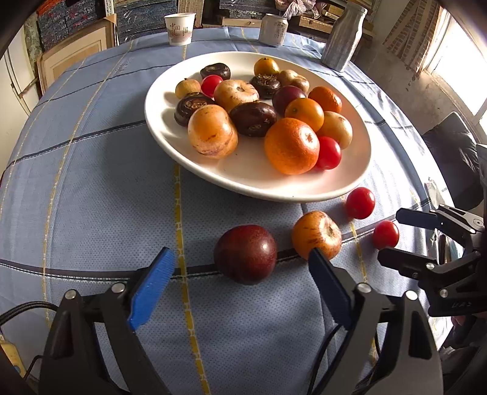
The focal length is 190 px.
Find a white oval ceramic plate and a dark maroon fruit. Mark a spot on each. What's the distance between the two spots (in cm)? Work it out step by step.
White oval ceramic plate: pixel (246, 172), depth ≈ 15.6 cm
Dark maroon fruit: pixel (246, 252), depth ≈ 10.4 cm
Gap in the image plane ≈ 5.4 cm
Depth gap = 15.6 − 10.4 = 5.2 cm
Total distance = √(gap in the image plane² + depth gap²) = √(5.4² + 5.2²) = 7.5 cm
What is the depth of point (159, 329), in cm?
10.4
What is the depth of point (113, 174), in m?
0.151
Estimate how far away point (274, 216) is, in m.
0.155
